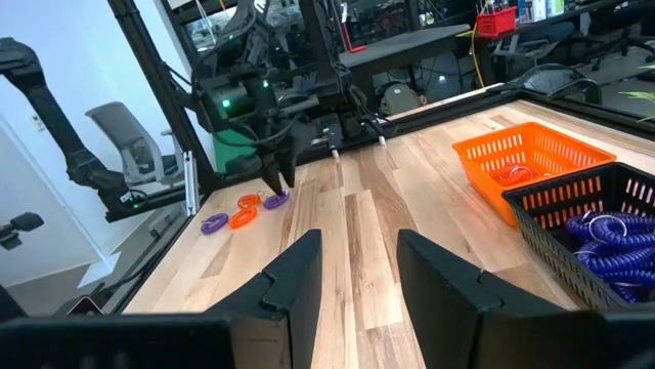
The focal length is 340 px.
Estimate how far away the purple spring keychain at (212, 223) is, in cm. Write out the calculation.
Physical span ≈ 5.2 cm
Edges: (201, 230), (228, 216)
Span in pixels = √((228 − 201)² + (230 − 216)²) = 30 px
Depth = focal length × physical span ÷ span in pixels = 340 × 5.2 ÷ 30 = 58.9 cm
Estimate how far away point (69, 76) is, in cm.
246.5
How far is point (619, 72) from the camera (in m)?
2.362
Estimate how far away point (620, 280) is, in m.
0.231
